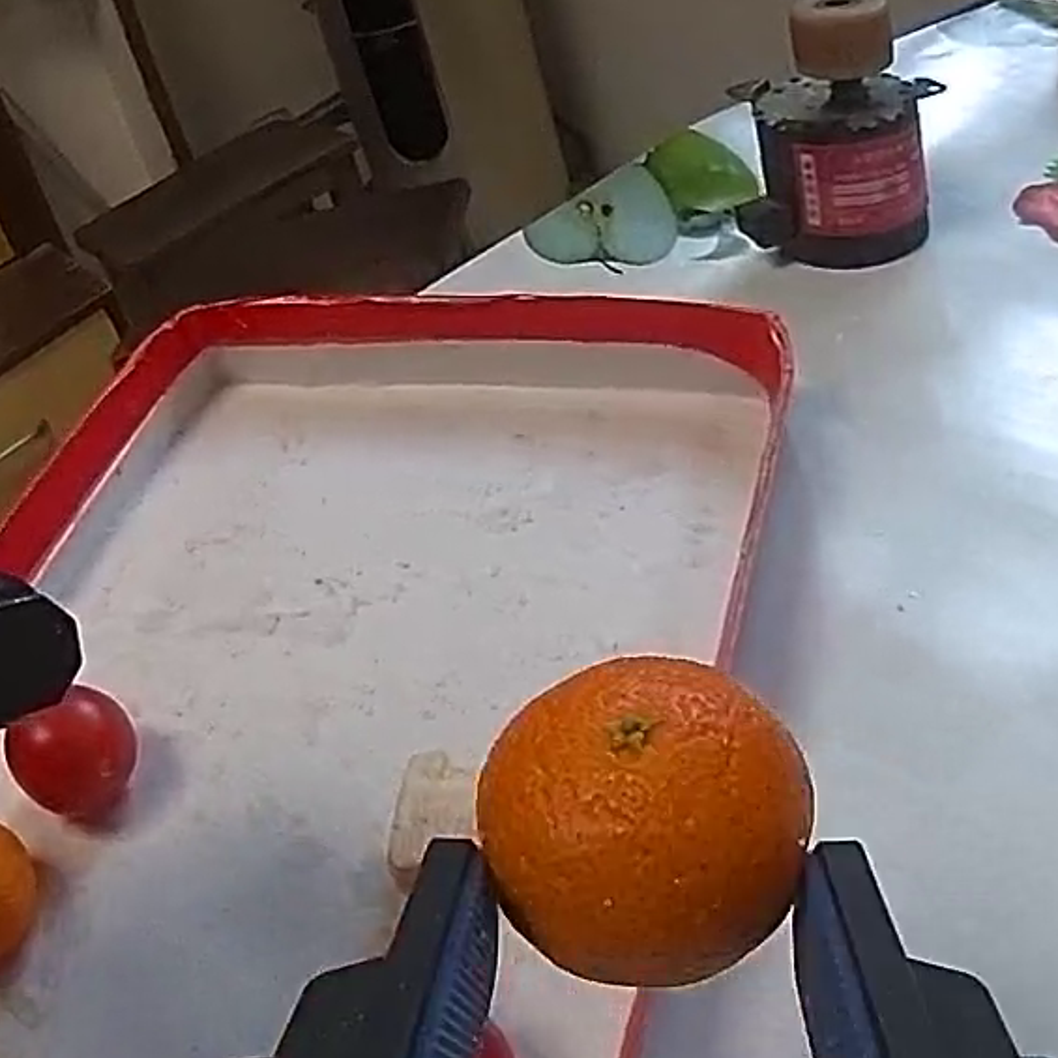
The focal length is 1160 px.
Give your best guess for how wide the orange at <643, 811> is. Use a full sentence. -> Width-wise, the orange at <643, 811> comes in at 3.5 centimetres.
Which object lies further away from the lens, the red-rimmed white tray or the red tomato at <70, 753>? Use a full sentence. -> Comparing how far the red-rimmed white tray and the red tomato at <70, 753> are from the camera, the farther is the red-rimmed white tray.
